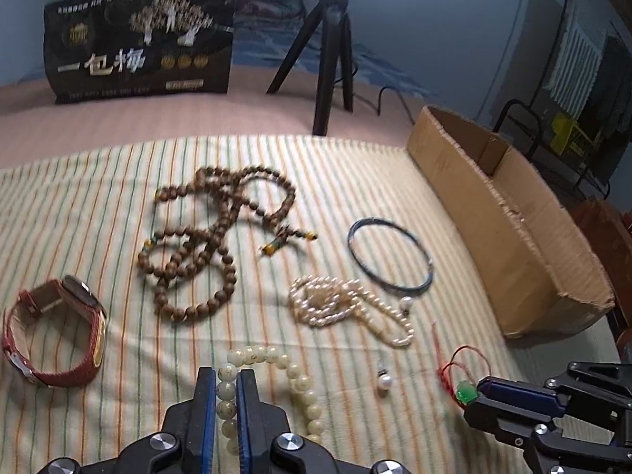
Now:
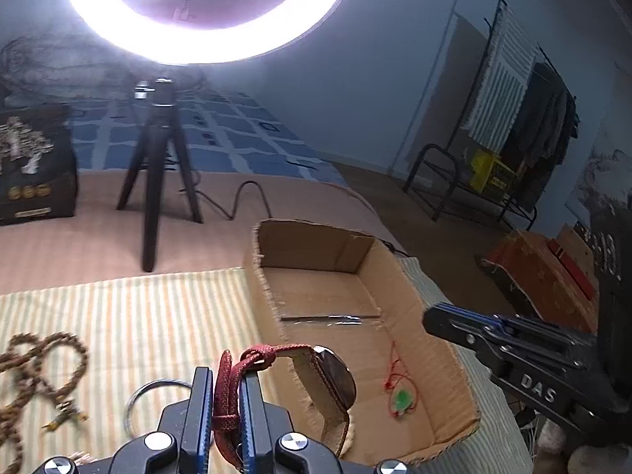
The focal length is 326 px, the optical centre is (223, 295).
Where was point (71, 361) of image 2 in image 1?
[275, 194]
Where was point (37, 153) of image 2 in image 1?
[195, 27]
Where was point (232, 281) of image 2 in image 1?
[401, 157]
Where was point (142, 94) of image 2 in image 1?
out of view
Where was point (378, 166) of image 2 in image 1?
[464, 116]
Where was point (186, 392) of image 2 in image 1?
[397, 232]
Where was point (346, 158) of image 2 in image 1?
hidden
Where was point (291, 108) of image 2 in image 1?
[380, 50]
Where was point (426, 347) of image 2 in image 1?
[562, 239]
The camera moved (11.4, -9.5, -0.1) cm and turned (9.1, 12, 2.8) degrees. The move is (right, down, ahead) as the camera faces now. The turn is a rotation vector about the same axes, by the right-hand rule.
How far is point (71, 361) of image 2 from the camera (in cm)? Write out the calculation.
Match in image 1: (275, 194)
Lens distortion: too large to triangulate
Estimated depth ≈ 25.0 cm
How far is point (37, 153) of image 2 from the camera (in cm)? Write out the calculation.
Match in image 1: (195, 27)
Lens distortion: too large to triangulate
Estimated depth ≈ 32.0 cm
